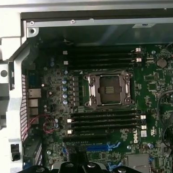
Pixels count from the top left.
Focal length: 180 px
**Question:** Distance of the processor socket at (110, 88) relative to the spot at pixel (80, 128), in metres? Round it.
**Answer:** 0.10 metres.

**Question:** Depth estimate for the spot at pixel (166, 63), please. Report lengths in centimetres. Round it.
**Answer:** 39 centimetres.

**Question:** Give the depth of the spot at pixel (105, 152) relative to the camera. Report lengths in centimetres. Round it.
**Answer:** 37 centimetres.

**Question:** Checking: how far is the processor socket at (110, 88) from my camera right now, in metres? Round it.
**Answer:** 0.37 metres.

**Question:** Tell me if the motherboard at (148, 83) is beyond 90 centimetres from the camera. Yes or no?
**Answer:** No.

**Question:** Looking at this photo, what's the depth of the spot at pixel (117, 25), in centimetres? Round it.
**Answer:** 26 centimetres.

